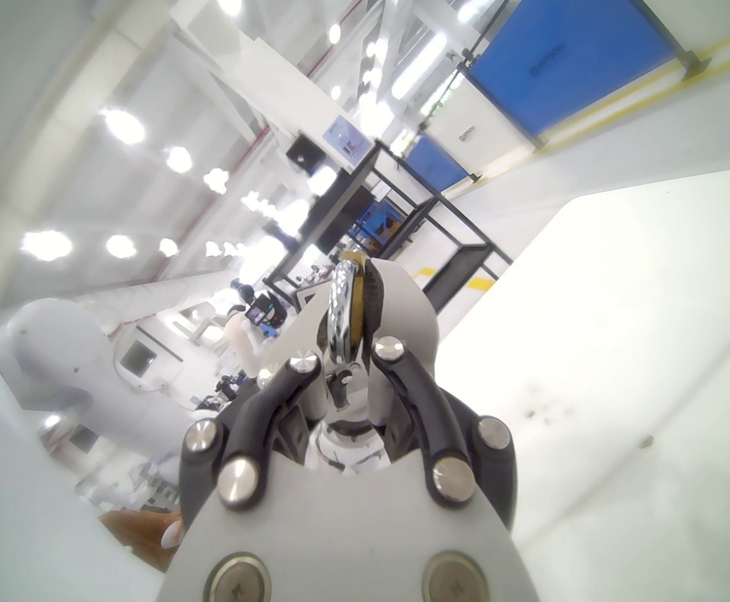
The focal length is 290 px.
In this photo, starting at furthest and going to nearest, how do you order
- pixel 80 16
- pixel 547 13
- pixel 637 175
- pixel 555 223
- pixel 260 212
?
pixel 260 212
pixel 80 16
pixel 547 13
pixel 637 175
pixel 555 223

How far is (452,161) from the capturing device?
3.569 m

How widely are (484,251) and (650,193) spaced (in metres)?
0.870

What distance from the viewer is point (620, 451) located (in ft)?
0.836

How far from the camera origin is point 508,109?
2.404 meters

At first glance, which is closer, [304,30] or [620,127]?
[620,127]

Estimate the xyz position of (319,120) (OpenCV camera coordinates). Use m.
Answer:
(-0.491, -1.971, 2.926)

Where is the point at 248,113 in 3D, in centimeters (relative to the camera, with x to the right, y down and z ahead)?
(-189.0, -305.6, 430.2)

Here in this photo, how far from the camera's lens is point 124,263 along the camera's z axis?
14.846 feet

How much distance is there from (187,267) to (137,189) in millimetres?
2121

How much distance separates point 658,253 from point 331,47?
5.719 meters

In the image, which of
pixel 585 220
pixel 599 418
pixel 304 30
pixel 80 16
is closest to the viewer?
pixel 599 418

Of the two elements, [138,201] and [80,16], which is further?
[138,201]

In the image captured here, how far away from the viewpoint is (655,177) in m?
1.221

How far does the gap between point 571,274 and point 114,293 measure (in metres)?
6.261

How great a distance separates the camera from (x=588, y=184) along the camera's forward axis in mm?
1654

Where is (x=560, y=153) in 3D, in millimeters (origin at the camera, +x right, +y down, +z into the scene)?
(1563, -1177, 2161)

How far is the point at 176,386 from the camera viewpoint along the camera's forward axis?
5.190 meters

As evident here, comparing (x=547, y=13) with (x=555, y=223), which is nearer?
(x=555, y=223)

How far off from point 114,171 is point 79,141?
0.793 metres

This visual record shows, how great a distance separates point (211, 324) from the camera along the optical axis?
18.913 feet

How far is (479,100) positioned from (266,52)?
2248mm

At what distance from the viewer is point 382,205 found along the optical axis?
3.836 metres
